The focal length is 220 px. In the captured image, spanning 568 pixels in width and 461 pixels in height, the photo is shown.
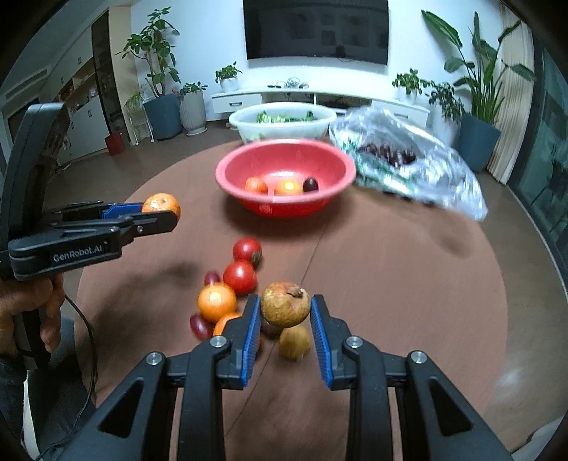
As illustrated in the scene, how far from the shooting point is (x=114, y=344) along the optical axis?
0.563ft

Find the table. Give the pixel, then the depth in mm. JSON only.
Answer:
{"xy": [390, 283], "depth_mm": 219}

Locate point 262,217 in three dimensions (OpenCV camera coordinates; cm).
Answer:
(-3.0, -3.7, 29.4)

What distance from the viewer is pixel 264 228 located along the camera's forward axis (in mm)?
281

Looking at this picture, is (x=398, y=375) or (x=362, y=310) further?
(x=362, y=310)

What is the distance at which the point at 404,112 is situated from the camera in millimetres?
1433

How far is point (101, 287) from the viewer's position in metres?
0.222

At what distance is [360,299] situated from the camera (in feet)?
0.686

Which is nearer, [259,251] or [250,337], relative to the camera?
[250,337]

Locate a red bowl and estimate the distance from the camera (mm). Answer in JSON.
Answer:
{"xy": [227, 166], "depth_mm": 297}

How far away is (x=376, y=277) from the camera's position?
0.225m

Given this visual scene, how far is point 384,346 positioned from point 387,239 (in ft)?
0.467

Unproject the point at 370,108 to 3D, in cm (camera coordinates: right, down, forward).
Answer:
(17.0, -27.1, 34.5)

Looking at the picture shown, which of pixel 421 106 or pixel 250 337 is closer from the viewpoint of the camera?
pixel 250 337

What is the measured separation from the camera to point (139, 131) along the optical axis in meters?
2.070

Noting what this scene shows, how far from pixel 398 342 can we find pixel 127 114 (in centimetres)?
319.5

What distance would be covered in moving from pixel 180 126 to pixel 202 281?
2.513 meters

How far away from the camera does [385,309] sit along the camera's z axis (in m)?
0.199

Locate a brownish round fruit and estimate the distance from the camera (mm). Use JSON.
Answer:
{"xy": [284, 304], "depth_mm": 112}

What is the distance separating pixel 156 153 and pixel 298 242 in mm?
2215
